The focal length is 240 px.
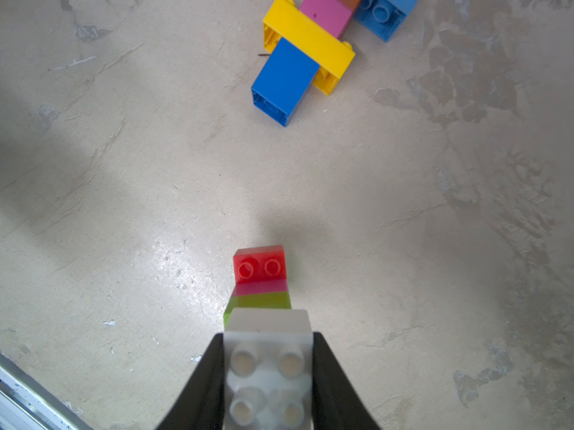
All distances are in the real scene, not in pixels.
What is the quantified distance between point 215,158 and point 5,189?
0.578ft

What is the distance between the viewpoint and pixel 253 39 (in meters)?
0.191

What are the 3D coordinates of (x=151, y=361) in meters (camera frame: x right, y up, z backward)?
(-0.119, -0.119, -0.204)

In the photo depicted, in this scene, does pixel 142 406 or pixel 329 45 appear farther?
pixel 142 406

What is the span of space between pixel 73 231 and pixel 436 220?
30.7 centimetres

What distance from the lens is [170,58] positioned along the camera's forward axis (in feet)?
0.613

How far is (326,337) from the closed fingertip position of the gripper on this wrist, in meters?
0.138

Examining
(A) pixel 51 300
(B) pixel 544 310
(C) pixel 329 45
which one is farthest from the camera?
(B) pixel 544 310

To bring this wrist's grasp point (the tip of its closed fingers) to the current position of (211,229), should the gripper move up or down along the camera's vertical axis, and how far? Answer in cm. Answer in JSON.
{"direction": "up", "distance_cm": 3.9}

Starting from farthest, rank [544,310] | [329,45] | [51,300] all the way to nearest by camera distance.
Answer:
[544,310], [51,300], [329,45]

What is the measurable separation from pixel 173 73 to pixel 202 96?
29 mm

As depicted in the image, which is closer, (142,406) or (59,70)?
(59,70)

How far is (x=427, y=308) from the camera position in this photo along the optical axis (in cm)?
22.2

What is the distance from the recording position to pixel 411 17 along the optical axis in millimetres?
201

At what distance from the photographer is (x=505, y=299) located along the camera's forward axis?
22.7 centimetres

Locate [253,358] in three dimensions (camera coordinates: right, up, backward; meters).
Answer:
(-0.011, -0.042, -0.076)

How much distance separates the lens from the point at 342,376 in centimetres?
7.4

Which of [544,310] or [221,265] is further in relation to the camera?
[544,310]

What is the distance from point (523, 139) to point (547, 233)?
78 mm

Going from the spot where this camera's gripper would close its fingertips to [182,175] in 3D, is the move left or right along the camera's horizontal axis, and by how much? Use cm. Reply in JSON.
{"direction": "left", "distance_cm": 8.1}

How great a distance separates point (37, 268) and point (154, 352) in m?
0.119

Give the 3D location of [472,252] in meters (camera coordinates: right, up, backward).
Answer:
(0.158, -0.030, -0.221)

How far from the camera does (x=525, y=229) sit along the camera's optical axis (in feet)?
0.733

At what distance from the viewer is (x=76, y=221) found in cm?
18.9

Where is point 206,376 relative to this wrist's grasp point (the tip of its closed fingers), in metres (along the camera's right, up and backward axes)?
(-0.018, 0.005, 0.024)

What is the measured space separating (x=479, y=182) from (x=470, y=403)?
185 mm

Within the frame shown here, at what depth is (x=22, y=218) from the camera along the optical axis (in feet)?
0.608
